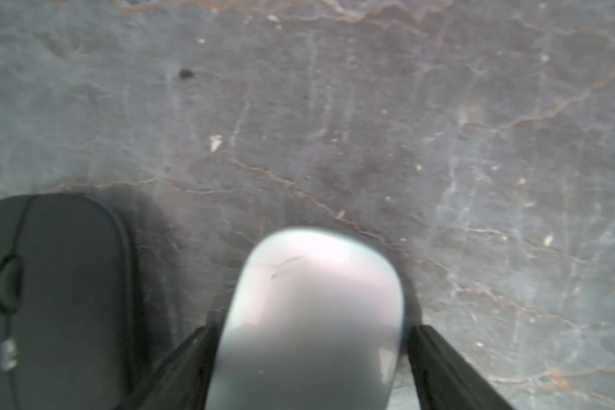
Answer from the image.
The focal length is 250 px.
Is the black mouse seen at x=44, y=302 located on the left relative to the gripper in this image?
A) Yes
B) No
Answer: A
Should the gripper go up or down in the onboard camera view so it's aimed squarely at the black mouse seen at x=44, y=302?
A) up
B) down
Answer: A
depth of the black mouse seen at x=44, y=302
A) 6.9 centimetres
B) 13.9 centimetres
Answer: A
